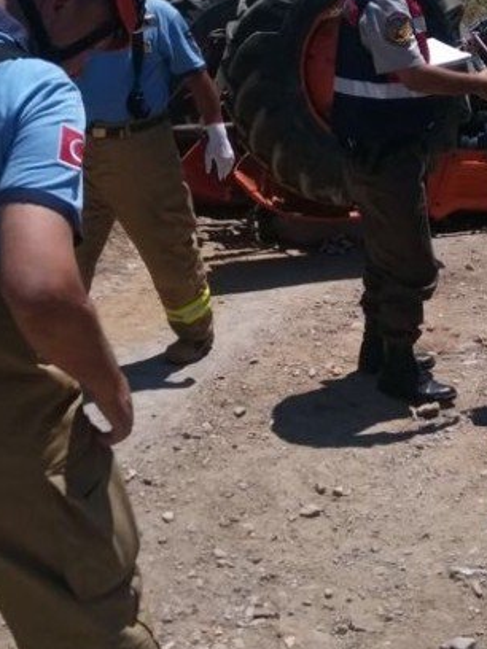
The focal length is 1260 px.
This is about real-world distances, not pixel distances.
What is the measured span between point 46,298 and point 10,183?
198mm

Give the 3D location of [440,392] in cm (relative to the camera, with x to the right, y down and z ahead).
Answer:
(74, 25, 475)

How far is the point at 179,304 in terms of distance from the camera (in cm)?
521

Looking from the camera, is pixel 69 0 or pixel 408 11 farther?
pixel 408 11

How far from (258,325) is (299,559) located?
6.49 feet

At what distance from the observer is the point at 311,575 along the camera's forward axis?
147 inches

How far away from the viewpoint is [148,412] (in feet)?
15.9

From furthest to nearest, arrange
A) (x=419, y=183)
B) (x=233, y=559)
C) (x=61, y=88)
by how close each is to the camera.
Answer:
(x=419, y=183) → (x=233, y=559) → (x=61, y=88)

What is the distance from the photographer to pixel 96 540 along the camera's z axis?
7.44 ft

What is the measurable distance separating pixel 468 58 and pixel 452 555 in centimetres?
180

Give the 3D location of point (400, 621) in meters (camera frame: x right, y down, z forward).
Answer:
(0.43, 0.80, 3.47)

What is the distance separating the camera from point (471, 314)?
5.64 m

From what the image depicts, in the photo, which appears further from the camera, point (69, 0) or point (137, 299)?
point (137, 299)

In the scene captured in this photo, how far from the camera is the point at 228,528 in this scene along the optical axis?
4.02m

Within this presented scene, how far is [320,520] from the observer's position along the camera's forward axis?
13.2 ft

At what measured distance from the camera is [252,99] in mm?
5994

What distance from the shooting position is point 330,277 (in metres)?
6.31

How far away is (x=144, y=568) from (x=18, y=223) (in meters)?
2.07

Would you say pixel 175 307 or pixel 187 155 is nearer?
pixel 175 307

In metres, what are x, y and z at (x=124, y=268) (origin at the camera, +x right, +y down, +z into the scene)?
(-0.64, -0.31, 6.76)

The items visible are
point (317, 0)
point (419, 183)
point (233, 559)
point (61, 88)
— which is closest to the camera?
point (61, 88)

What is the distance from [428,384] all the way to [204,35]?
9.49 ft

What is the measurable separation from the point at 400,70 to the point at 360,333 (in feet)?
5.03
